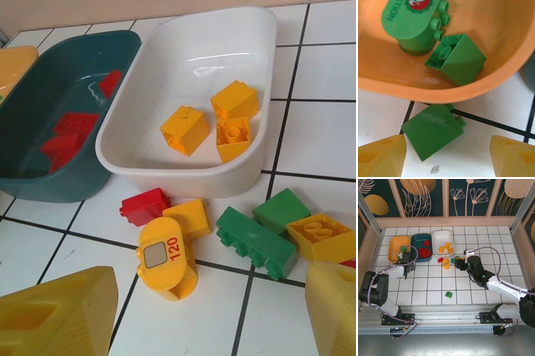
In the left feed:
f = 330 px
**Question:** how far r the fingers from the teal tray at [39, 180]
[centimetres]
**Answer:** about 25.9 centimeters

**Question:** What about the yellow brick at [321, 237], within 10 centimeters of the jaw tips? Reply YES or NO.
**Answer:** NO

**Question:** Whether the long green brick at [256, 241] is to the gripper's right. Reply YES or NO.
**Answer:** YES

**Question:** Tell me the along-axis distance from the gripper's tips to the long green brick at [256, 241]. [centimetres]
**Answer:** about 12.6 centimeters

